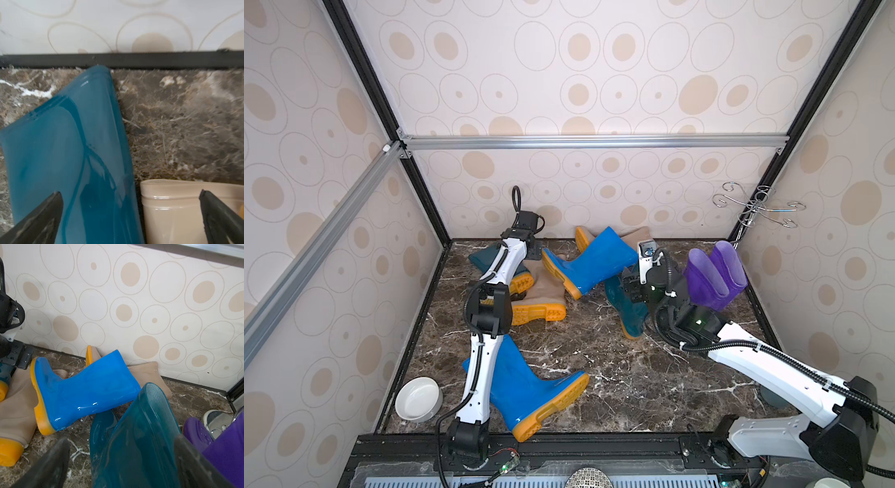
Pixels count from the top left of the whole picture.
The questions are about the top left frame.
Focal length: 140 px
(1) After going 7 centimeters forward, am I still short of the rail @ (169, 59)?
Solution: yes
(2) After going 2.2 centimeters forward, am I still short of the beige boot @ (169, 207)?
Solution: no
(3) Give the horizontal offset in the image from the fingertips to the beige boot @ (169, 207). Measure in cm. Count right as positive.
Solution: +3.3
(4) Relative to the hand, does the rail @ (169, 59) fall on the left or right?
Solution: right
